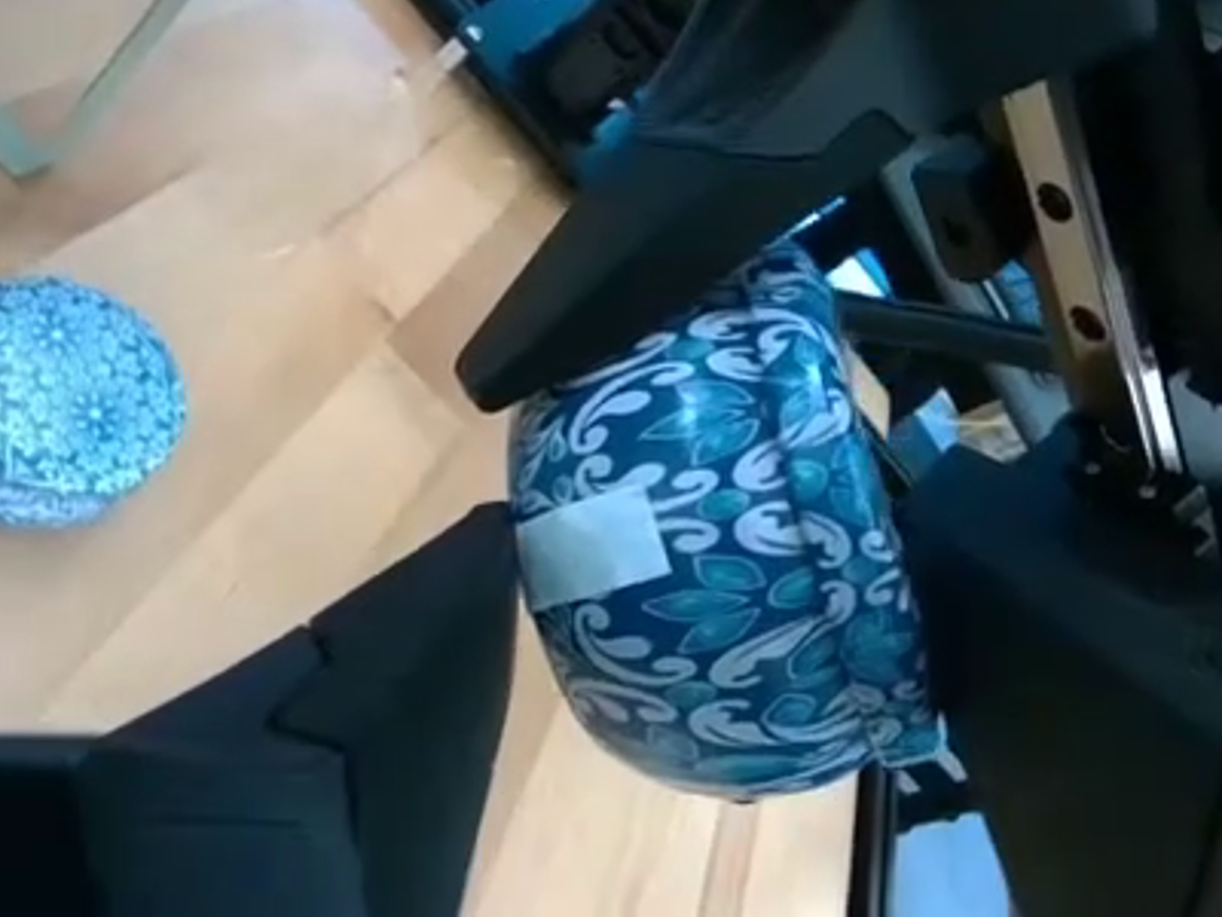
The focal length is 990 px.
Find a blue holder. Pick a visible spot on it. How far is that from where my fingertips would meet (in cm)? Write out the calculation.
Where the fingertips would meet: pixel (718, 549), depth ≈ 11.0 cm
Blue holder: pixel (707, 567), depth ≈ 9.6 cm
Ahead = object depth − fingertip depth = 9.6 − 11.0 = -1.4 cm
Right of the fingertips ≈ -0.2 cm
Down from the fingertips ≈ -0.1 cm
Total distance = √(ahead² + right² + down²) = √((-1.4)² + (-0.2)² + (-0.1)²) = 1.4 cm
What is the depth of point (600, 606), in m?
0.099
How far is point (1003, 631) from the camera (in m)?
0.086
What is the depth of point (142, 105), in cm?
36.0
